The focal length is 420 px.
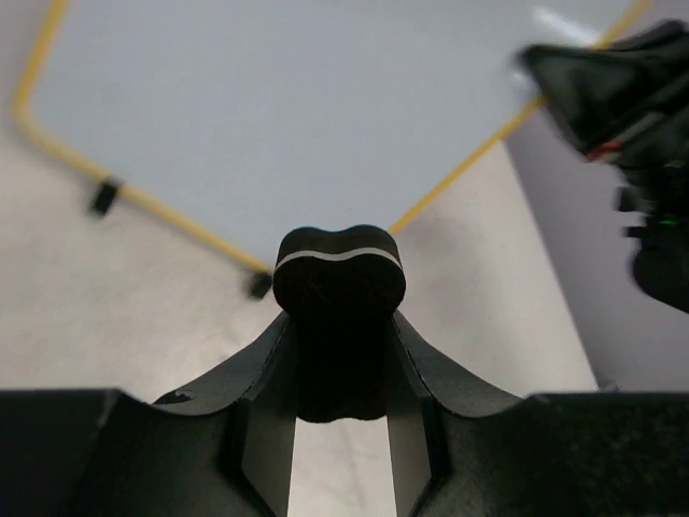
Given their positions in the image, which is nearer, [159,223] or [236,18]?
[236,18]

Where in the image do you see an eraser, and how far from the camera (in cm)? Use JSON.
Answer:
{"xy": [339, 269], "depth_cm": 12.2}

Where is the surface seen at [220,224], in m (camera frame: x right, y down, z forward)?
(-0.107, -0.034, 0.356)

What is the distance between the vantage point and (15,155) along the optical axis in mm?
319

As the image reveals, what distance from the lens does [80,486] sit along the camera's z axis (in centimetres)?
3.2

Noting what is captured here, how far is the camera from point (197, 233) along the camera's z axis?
374 millimetres

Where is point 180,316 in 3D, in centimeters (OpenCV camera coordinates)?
(-14.1, 4.3, 35.6)

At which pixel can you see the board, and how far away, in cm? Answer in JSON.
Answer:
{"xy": [301, 108], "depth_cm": 31.0}

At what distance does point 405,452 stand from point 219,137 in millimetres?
288

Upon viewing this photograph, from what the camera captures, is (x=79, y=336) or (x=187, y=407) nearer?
(x=187, y=407)

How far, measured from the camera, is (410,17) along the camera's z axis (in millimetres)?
275

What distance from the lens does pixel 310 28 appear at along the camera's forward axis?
0.914 feet

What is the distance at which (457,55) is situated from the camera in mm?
287

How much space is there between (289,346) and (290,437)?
29mm

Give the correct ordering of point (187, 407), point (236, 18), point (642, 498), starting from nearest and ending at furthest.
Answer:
point (642, 498), point (187, 407), point (236, 18)

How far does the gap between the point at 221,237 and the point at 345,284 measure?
0.897 ft

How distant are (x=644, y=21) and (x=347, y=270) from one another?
78.5cm

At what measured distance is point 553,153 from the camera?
76.7 centimetres

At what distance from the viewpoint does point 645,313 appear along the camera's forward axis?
697 millimetres
